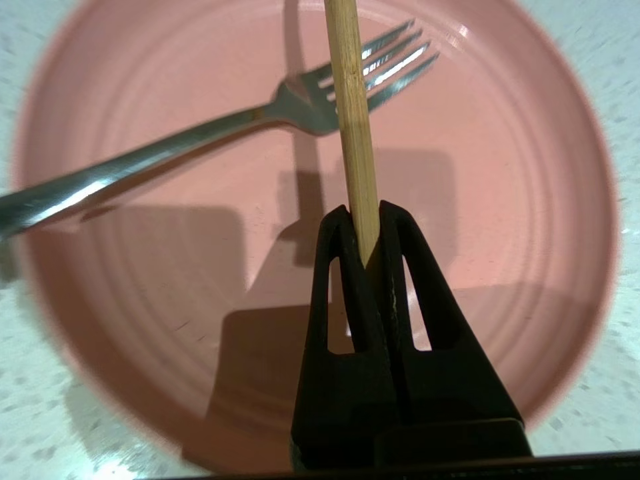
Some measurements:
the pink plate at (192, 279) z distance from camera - 14.4 centimetres
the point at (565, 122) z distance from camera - 16.5 centimetres
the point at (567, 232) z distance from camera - 15.6 centimetres
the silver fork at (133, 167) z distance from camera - 14.3 centimetres
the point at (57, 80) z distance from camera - 13.6 centimetres
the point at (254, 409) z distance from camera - 13.6 centimetres
